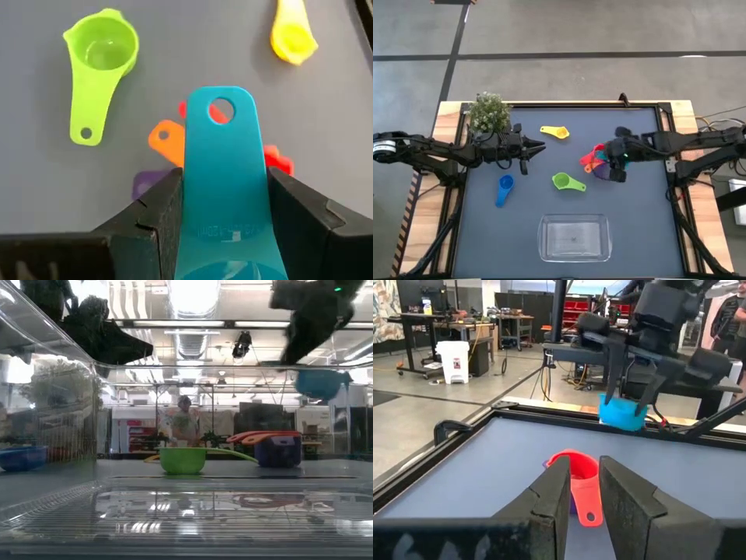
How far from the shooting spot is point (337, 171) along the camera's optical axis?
292 millimetres

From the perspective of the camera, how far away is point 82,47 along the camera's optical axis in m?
0.27

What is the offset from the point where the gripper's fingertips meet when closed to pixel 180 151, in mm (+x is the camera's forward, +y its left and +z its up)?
(111, 24, 9)

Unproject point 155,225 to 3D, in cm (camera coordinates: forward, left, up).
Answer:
(6.3, 0.8, -2.1)

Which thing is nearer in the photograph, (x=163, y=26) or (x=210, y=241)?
(x=210, y=241)

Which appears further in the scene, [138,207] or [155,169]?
[155,169]

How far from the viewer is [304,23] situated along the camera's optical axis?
1.015ft

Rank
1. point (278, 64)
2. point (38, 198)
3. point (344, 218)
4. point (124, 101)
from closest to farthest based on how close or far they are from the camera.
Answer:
point (344, 218), point (38, 198), point (124, 101), point (278, 64)

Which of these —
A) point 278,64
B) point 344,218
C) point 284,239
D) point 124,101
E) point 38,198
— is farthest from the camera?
point 278,64

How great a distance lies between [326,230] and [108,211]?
0.725ft

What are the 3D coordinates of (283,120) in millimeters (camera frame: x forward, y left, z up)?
(298, -116, 24)

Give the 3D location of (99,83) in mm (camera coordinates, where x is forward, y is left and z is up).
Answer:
(249, 82, 53)

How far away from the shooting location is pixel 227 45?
0.31m

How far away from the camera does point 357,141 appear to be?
12.03 inches

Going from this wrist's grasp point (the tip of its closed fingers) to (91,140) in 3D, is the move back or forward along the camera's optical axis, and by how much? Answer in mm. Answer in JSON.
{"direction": "forward", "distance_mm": 142}

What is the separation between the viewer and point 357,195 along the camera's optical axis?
0.29 metres

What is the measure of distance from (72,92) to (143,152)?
87 mm

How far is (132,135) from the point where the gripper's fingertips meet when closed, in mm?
179

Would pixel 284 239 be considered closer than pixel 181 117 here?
Yes

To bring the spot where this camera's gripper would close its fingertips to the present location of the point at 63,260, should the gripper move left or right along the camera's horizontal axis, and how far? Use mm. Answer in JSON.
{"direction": "left", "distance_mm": 36}

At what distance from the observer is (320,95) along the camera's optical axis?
31.4 centimetres

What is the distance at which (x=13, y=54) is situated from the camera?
0.27 metres

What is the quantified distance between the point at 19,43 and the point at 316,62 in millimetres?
348

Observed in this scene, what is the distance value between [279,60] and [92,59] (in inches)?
8.76

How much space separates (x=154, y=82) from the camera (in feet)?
0.94

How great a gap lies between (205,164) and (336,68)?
1.039ft

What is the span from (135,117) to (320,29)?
280 mm
